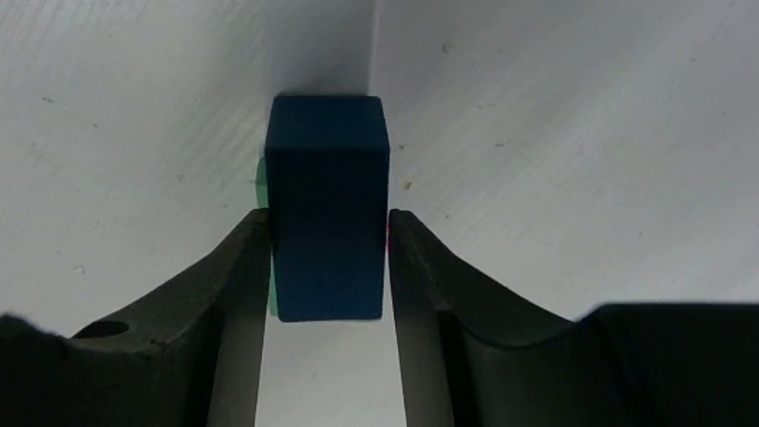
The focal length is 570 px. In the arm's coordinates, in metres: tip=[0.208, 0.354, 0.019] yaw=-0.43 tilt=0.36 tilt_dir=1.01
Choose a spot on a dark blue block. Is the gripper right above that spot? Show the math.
Dark blue block: at (325, 202)
Where the gripper would land: (334, 207)
Offset right in the image ~ -0.002 m
Offset up in the image ~ 0.009 m
Image right, in the arm's axes = (cos(yaw), sin(yaw)) = (cos(-0.43), sin(-0.43)) = (0.909, -0.417)
Image up, in the arm's axes = (-sin(yaw), cos(yaw)) = (0.417, 0.909)
Move = offset right * image right + offset up * image up = -0.002 * (0.909, -0.417) + 0.009 * (0.417, 0.909) = (0.002, 0.009) m
New position = tip + move = (0.208, 0.354) + (0.002, 0.009) = (0.210, 0.363) m
Length of the move = sqrt(0.002**2 + 0.009**2) = 0.009 m
Lined up (within 0.02 m)? 0.009 < 0.02, so yes
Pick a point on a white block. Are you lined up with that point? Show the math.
White block: at (324, 30)
Where the gripper would land: (334, 207)
Offset right in the image ~ -0.001 m
Offset up in the image ~ 0.037 m
Image right, in the arm's axes = (cos(yaw), sin(yaw)) = (cos(-0.43), sin(-0.43)) = (0.909, -0.417)
Image up, in the arm's axes = (-sin(yaw), cos(yaw)) = (0.417, 0.909)
Move = offset right * image right + offset up * image up = -0.001 * (0.909, -0.417) + 0.037 * (0.417, 0.909) = (0.015, 0.034) m
New position = tip + move = (0.208, 0.354) + (0.015, 0.034) = (0.223, 0.388) m
Length of the move = sqrt(0.015**2 + 0.034**2) = 0.037 m
Lined up (within 0.02 m)? 0.037 >= 0.02, so no
